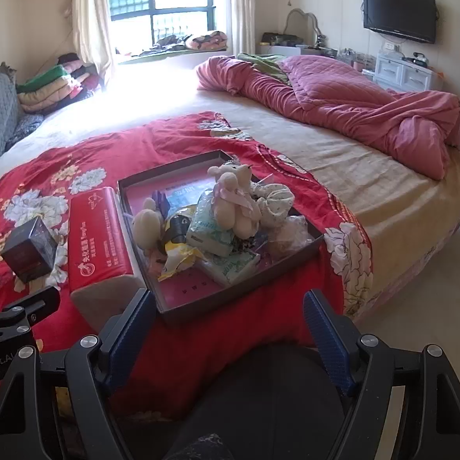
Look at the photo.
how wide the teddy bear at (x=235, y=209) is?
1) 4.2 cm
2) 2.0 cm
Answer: 1
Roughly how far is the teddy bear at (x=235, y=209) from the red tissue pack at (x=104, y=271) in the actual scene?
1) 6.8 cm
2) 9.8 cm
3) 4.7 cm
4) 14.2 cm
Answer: 4
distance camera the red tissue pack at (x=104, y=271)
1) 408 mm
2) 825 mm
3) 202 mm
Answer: 3
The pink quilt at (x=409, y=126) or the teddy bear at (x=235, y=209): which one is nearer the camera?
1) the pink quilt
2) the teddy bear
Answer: 2
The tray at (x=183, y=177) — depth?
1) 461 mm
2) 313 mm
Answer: 1
